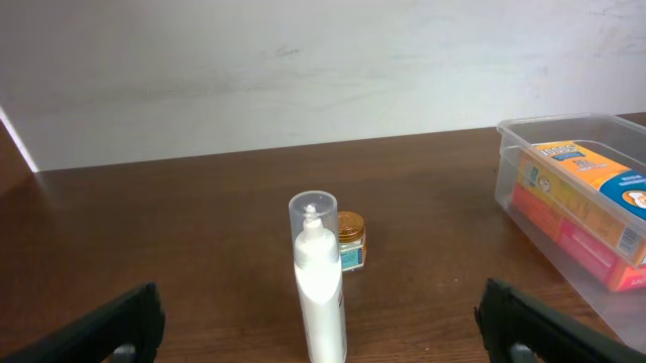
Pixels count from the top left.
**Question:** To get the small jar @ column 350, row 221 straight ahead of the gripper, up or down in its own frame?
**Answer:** Down

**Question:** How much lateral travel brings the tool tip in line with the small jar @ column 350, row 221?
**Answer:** 2.6 cm to the right

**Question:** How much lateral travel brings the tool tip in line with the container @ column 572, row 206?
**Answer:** 22.0 cm to the right

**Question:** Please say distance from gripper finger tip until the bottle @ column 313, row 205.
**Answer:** Approx. 9.9 cm

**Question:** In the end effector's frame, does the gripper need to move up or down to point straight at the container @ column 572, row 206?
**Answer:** Down

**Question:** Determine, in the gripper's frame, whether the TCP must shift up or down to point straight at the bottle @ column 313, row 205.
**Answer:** Down

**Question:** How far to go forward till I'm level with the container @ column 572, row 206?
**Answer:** Approx. 17.7 cm

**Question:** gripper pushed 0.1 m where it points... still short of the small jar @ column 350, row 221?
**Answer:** Yes

